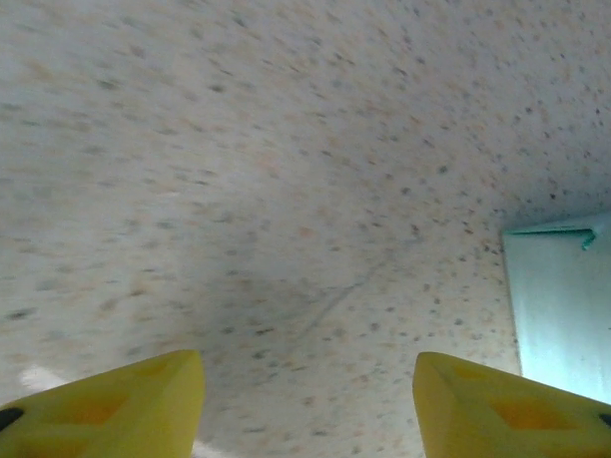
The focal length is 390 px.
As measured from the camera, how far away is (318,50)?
14.5 cm

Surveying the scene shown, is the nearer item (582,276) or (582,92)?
(582,276)

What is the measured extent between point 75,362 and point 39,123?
79mm

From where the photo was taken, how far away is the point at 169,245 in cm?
13.2

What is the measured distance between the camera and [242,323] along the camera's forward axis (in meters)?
0.137

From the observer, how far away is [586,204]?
171 mm

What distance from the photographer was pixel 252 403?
13.8cm

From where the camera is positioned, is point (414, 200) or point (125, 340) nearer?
point (125, 340)

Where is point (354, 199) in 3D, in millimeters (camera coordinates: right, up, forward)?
(19, 11, 147)

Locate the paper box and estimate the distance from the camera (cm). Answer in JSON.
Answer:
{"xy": [564, 310], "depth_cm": 13.7}

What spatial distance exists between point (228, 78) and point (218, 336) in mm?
91

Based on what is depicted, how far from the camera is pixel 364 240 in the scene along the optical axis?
148 millimetres

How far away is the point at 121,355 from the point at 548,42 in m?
0.212

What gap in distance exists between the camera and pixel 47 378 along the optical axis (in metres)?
0.123

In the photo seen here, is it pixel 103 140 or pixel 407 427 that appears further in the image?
pixel 407 427

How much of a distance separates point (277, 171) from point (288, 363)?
0.070 meters

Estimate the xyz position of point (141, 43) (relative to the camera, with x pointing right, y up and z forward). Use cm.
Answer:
(-5.6, 6.3, 13.1)

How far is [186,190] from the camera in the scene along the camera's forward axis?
134 mm
